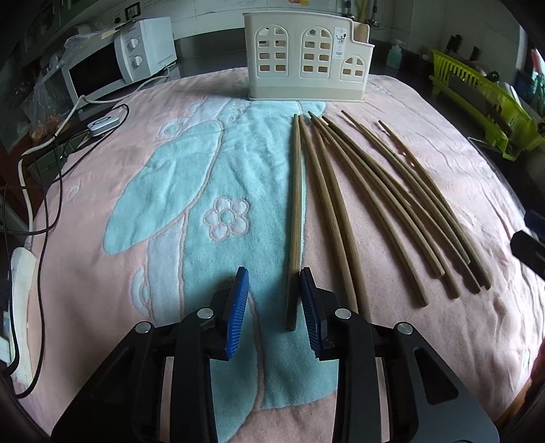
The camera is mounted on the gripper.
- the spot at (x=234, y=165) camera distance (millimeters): 190
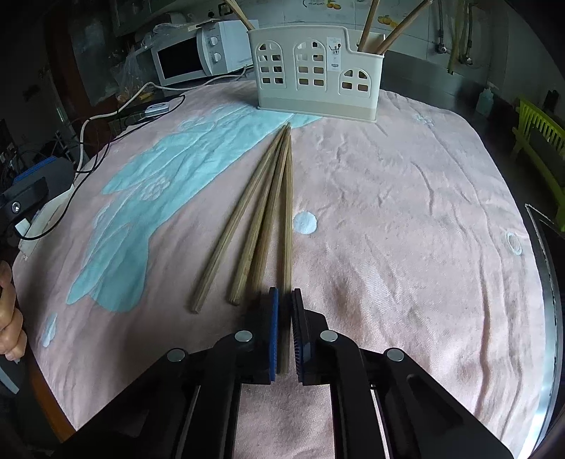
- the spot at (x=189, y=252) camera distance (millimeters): 156
